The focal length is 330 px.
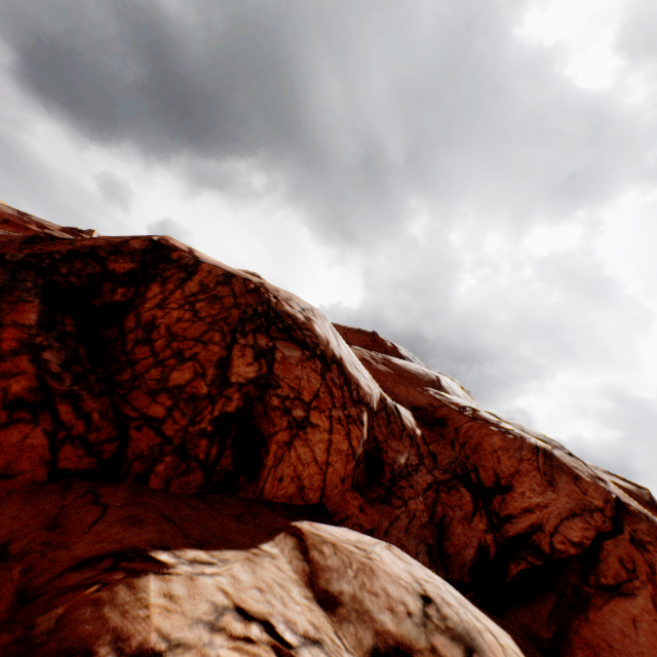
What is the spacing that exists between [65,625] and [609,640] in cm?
1746

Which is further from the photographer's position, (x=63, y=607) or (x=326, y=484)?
(x=326, y=484)

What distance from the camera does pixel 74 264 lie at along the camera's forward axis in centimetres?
857

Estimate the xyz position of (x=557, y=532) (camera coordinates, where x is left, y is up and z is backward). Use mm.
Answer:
(-8965, -7962, -12836)

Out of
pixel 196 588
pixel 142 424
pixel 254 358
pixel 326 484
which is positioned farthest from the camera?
pixel 326 484

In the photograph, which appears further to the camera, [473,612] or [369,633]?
[473,612]

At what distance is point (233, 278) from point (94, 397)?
14.4ft

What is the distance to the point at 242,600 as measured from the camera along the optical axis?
4875 millimetres

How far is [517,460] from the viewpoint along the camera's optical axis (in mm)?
13602

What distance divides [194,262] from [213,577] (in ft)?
25.0

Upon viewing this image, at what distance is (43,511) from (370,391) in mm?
8582

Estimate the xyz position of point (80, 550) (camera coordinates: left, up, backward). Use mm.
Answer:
(3658, -3280, -4848)

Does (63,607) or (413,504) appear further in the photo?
(413,504)

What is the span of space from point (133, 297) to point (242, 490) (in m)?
5.84

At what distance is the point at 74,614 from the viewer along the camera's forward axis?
3.96 m

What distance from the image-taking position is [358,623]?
17.9 feet

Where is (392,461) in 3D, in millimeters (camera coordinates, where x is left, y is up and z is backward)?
(-2341, -4850, -11984)

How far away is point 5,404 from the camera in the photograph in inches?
248

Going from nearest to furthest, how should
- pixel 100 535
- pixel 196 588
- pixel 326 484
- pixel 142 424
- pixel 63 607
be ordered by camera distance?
pixel 63 607 < pixel 196 588 < pixel 100 535 < pixel 142 424 < pixel 326 484

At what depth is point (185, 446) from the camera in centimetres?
707

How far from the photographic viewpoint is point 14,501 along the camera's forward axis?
18.7ft

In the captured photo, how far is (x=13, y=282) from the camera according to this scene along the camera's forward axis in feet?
23.8

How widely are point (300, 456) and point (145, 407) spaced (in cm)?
400
